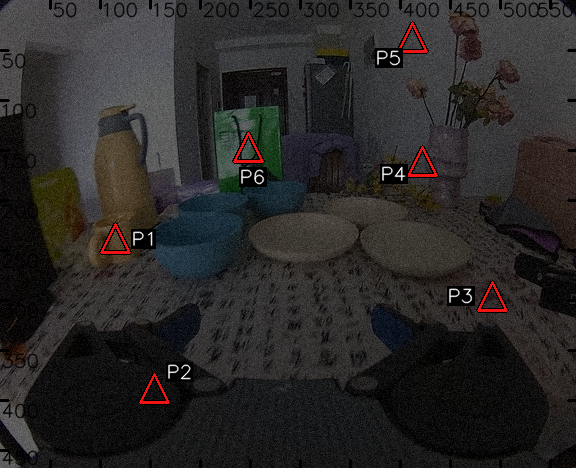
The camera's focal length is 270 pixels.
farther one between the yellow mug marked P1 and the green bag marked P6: The green bag.
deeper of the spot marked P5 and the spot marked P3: The spot marked P5.
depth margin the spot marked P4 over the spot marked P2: 142 cm.
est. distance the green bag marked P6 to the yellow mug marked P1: 40 cm.
